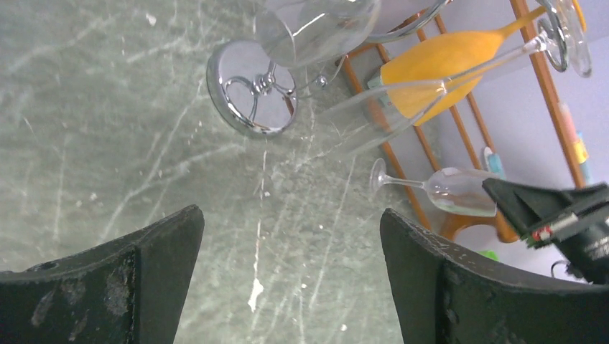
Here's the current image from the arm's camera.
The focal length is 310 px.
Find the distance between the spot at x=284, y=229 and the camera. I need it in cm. about 43.9 cm
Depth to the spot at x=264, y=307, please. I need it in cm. about 39.1 cm
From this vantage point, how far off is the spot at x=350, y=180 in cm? about 56.7 cm
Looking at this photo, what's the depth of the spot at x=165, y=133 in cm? about 35.2 cm
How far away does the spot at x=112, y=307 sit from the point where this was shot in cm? about 7.8 cm
